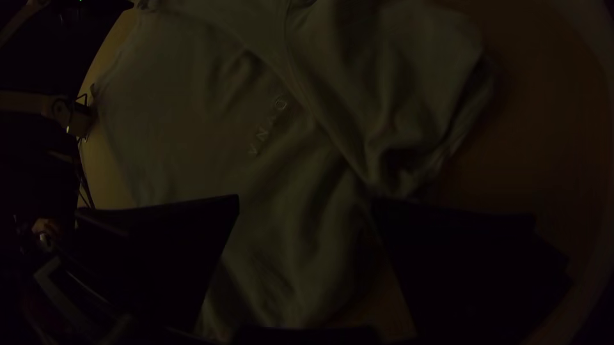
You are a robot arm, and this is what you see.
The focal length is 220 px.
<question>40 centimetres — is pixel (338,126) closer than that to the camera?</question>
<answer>yes</answer>
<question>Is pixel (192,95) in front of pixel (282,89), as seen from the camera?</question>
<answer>no</answer>
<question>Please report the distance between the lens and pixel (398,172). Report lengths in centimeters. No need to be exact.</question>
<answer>about 14 centimetres</answer>
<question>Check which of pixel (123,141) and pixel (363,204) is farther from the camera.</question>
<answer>pixel (123,141)</answer>
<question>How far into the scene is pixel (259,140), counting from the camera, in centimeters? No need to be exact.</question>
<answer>about 19 centimetres</answer>
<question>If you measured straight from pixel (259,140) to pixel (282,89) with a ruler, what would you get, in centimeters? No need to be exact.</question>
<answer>about 5 centimetres</answer>
